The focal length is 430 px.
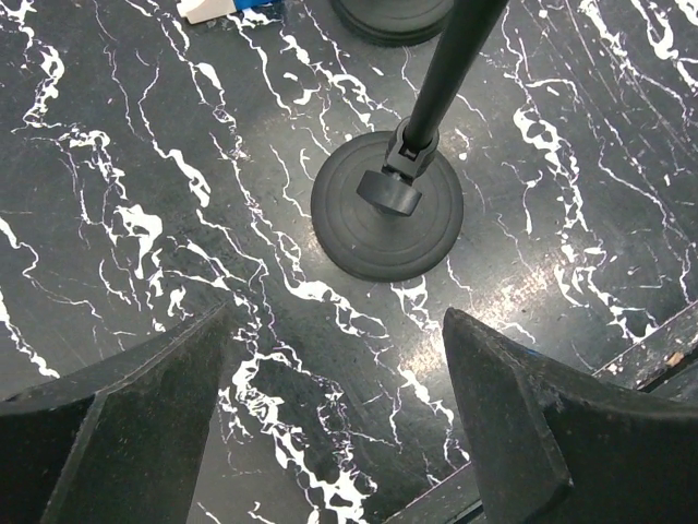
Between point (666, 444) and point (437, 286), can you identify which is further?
point (437, 286)

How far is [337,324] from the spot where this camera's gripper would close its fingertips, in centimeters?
17.9

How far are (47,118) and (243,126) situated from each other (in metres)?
0.156

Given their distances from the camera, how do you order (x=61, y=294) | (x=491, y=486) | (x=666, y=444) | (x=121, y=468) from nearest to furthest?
1. (x=666, y=444)
2. (x=121, y=468)
3. (x=491, y=486)
4. (x=61, y=294)

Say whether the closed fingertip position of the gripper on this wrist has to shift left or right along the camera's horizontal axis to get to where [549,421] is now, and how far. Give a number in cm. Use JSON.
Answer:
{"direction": "right", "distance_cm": 3.9}

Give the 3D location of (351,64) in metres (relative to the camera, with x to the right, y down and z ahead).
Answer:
(0.009, -0.160, 0.339)

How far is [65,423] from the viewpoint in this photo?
0.061 metres

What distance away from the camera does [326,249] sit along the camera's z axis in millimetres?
329

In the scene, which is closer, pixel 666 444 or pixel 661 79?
pixel 666 444

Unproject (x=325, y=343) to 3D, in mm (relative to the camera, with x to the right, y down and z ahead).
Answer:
(-12, 59, 325)

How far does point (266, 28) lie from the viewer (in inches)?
13.38

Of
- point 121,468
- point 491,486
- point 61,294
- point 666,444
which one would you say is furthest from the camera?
point 61,294

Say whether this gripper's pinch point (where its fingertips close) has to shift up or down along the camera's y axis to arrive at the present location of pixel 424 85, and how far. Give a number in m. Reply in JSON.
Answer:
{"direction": "up", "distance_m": 0.079}

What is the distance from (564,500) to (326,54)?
1.122 feet

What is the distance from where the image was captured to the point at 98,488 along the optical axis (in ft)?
0.228

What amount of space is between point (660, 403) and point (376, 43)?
33.6cm

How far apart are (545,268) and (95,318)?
0.349m

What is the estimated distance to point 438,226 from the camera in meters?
0.330

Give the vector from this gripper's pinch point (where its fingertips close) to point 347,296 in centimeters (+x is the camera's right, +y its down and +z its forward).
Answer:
(0.7, 0.5, 17.8)

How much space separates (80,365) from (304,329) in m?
0.174

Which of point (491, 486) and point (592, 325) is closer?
point (491, 486)

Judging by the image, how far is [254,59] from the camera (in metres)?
0.338

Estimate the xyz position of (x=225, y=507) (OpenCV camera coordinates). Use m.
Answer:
(-0.087, 0.181, 0.317)

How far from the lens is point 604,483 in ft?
0.204

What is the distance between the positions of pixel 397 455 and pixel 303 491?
7.5cm

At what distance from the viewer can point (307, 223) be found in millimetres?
331

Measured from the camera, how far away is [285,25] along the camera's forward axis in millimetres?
340
